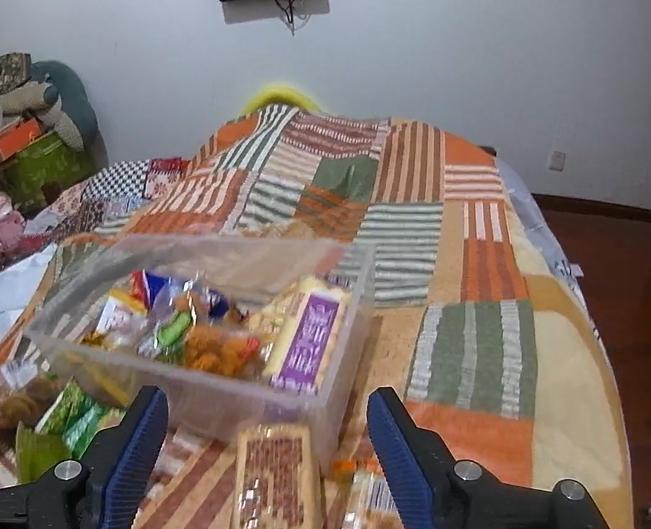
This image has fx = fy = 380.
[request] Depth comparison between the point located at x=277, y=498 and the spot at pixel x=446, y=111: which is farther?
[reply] The spot at pixel x=446, y=111.
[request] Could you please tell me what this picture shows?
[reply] It shows a clear plastic bin of packaged snacks on a bed covered with a patchwork quilt, with two dark gripper fingers in the foreground.
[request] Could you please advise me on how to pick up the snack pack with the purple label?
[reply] Please grip it gently by its sides and lift it straight up out of the bin, so that the contents aren't crushed.
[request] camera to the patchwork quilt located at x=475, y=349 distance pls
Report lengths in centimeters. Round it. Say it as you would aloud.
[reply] Twenty-eight centimetres.
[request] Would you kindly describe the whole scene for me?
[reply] A bed with a patchwork quilt in orange, green, cream and brown fills most of the view, and a translucent bin holding wrapped snacks sits on it, with more packets lying nearby. Behind the bed is a plain pale wall with an outlet, with a pile of colorful items to the left and a dark reddish-brown floor to the right. Two black and blue gripper fingers reach in from the bottom edge.
